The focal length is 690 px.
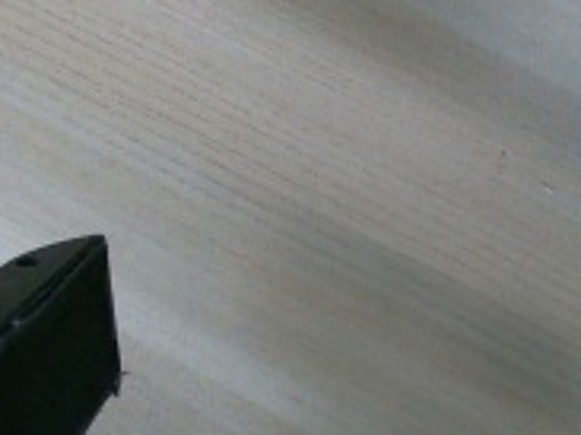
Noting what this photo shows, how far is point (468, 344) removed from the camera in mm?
126

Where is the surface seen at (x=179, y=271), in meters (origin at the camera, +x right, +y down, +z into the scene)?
(-0.021, 0.010, 0.134)

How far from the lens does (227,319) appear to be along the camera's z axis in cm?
13.2

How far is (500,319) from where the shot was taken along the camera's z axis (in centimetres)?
12.5

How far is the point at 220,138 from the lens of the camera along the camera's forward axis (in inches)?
5.26

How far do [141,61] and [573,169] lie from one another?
0.085 metres

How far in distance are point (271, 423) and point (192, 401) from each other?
1.6 centimetres

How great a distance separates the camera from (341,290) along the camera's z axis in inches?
5.09

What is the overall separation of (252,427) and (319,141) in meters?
0.055

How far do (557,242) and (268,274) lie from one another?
5.4cm

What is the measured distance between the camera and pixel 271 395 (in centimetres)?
13.1

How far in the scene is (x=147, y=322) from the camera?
13.4cm

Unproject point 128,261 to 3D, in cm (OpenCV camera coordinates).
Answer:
(-3.0, 0.9, 13.5)

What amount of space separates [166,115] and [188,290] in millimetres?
34

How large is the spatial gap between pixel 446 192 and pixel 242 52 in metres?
0.047

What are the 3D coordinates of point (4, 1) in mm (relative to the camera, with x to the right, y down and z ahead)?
(-55, -42, 141)

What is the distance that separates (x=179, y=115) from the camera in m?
0.135

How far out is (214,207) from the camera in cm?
13.3
